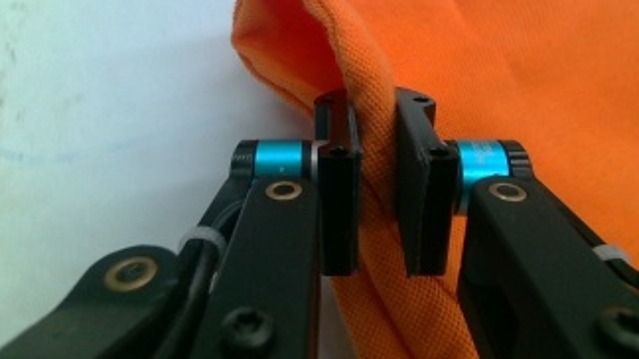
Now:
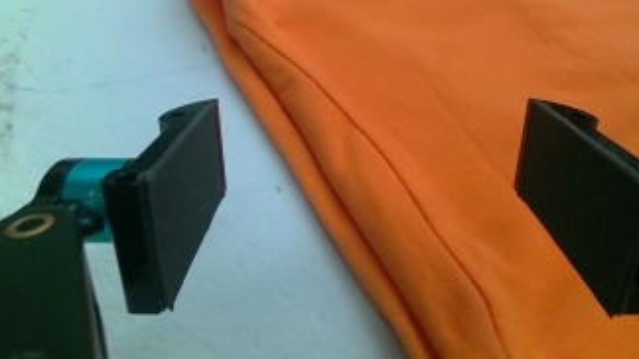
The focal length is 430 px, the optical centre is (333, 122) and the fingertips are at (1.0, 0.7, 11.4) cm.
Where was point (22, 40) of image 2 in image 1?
[9, 61]
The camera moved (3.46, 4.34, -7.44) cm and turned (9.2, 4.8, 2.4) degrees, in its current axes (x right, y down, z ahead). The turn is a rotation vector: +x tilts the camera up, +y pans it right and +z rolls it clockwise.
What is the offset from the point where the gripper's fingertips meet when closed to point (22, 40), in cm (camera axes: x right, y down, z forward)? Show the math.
Match in image 1: (9, 61)
Lens distortion: small
Without the rotation = (9, 61) rotated by (-9.2, -4.8, -2.4) degrees = (-50, 144)
Disparity in y = 144 - 40 = 104 px
Pixels from centre = 144 - 122 = 22 px
Depth = (focal length · move down - pixels from centre · move ahead) / disparity = (430 · 4.34 - 22 · (-7.44)) / 104 = (1866.2 - (-163.68)) / 104 = 2029.88 / 104 = 19.5 cm
Right of the camera ≈ -14.3 cm
Down from the camera ≈ -3.8 cm
Offset = (right, down, depth) - fingertips = (-14.3, -3.8, 19.5) - (1.0, 0.7, 11.4) = (-15.3, -4.5, 8.1) cm
Between the fingers? no
